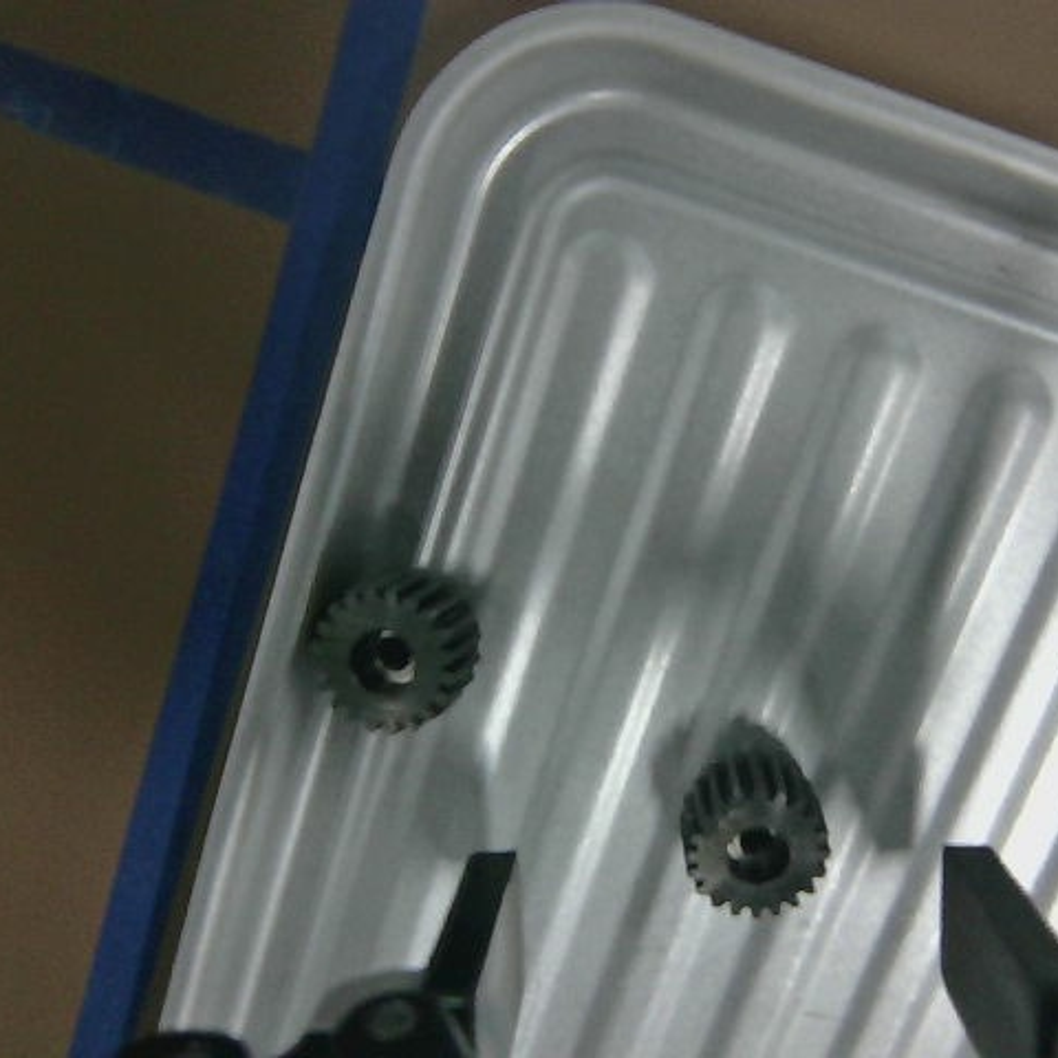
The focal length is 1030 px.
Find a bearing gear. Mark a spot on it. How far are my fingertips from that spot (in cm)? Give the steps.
Where the fingertips would meet: pixel (727, 898), depth ≈ 16.0 cm
Bearing gear: pixel (395, 640), depth ≈ 14.4 cm
Ahead = object depth - fingertip depth = 14.4 - 16.0 = -1.6 cm
Right of the fingertips ≈ -4.8 cm
Down from the fingertips ≈ -4.2 cm
Total distance = sqrt(ahead^2 + right^2 + down^2) = sqrt((-1.6)^2 + (-4.8)^2 + (-4.2)^2) = 6.6 cm
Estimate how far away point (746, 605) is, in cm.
15.3
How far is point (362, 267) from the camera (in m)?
0.137
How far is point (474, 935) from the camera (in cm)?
12.3
